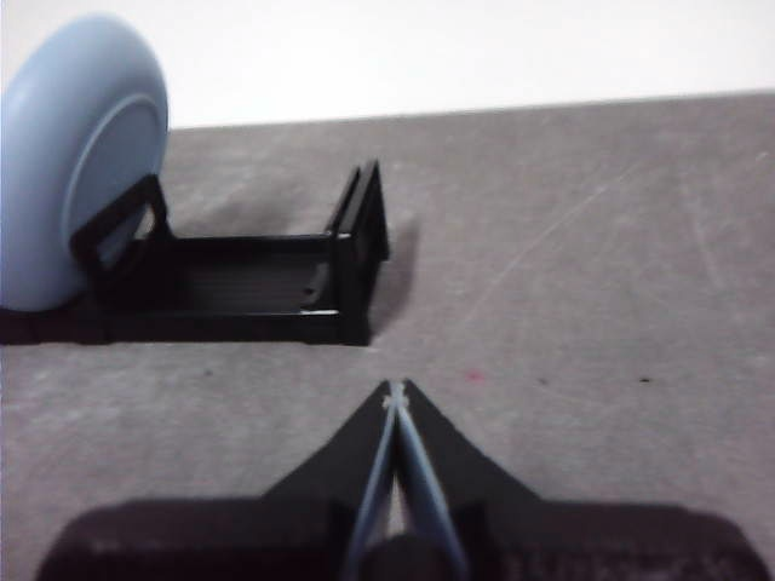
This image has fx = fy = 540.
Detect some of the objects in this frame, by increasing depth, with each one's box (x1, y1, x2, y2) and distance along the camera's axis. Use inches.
- light blue plate: [0, 16, 167, 311]; 11.6 in
- black dish rack: [0, 161, 389, 345]; 14.7 in

